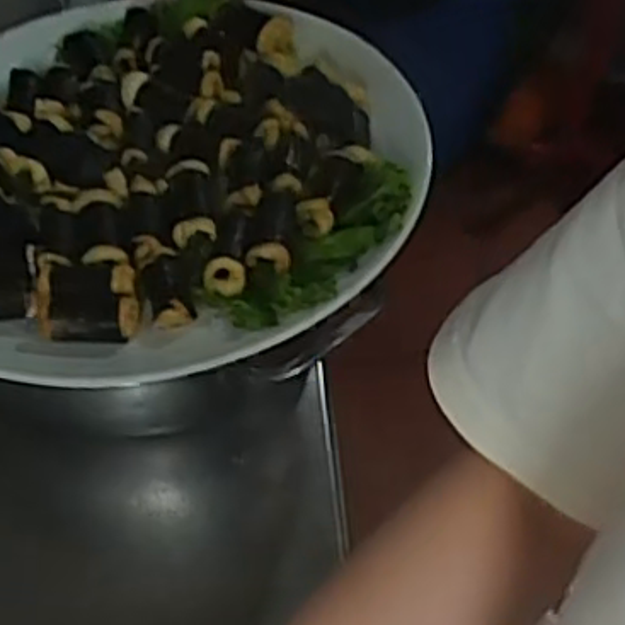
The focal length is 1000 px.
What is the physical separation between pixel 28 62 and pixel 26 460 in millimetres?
268

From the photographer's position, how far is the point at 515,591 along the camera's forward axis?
39.5 centimetres

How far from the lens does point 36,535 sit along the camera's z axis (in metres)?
0.59

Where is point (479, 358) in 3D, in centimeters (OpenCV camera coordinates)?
(5.7, 1.6, 34.5)

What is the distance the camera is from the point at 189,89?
2.084 ft

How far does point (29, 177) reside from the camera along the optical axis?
593 mm

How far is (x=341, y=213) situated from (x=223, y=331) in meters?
0.10

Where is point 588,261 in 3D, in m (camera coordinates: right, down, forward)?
(0.082, -0.015, 0.299)

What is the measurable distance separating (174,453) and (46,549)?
0.308 feet

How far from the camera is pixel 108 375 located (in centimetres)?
49.3

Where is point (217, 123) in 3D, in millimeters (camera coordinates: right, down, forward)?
(-60, -117, 628)

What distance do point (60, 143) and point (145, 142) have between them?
51 millimetres

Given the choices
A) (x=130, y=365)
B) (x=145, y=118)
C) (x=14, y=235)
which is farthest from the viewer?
(x=145, y=118)

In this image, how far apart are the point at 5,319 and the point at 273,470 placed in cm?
18.1

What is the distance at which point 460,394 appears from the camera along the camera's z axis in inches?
13.92

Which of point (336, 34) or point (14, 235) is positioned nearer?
point (14, 235)

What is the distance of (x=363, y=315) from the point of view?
0.53 m

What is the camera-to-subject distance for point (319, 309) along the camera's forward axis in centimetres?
51.7

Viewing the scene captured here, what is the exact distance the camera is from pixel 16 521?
0.60 metres

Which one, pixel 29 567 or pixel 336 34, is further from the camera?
pixel 336 34

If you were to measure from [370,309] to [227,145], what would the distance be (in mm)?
154

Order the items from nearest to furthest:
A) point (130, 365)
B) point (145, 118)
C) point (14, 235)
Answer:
point (130, 365) → point (14, 235) → point (145, 118)

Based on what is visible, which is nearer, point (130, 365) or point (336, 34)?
point (130, 365)
